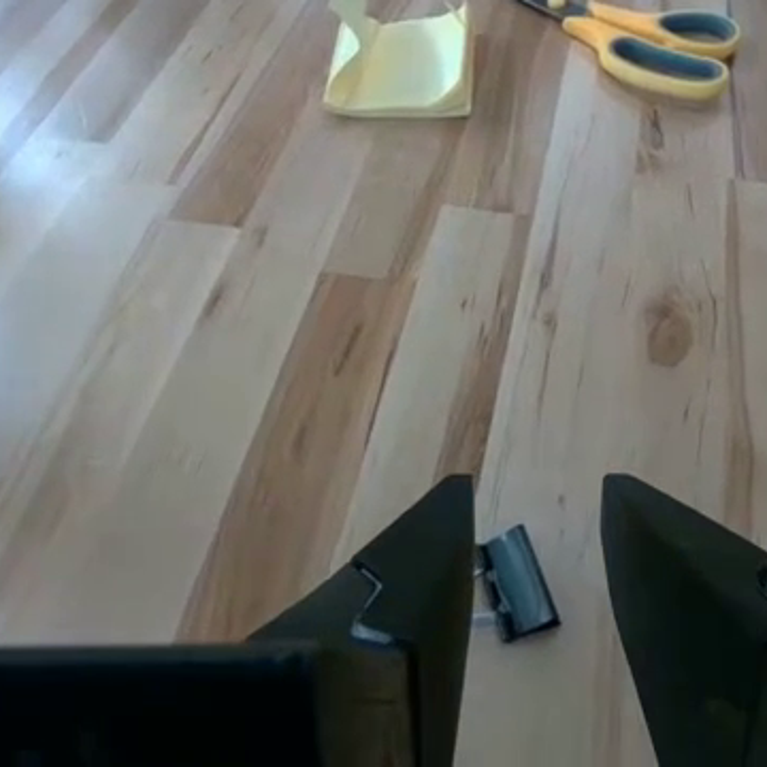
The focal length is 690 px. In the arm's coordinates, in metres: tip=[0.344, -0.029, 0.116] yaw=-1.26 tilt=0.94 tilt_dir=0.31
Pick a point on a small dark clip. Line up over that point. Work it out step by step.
Small dark clip: at (518, 584)
Where the gripper would land: (525, 681)
Gap right in the image ~ -0.002 m
Gap up in the image ~ 0.030 m
Image right, in the arm's axes = (cos(yaw), sin(yaw)) = (cos(-1.26), sin(-1.26)) = (0.306, -0.952)
Image up, in the arm's axes = (-sin(yaw), cos(yaw)) = (0.952, 0.306)
Move = gap right * image right + gap up * image up = -0.002 * (0.306, -0.952) + 0.030 * (0.952, 0.306) = (0.028, 0.011) m
Goal = tip + move = (0.344, -0.029) + (0.028, 0.011) = (0.372, -0.018) m
Length of the move = sqrt(0.028**2 + 0.011**2) = 0.030 m
Lined up before moving (within 0.02 m)? 0.030 >= 0.02, so no
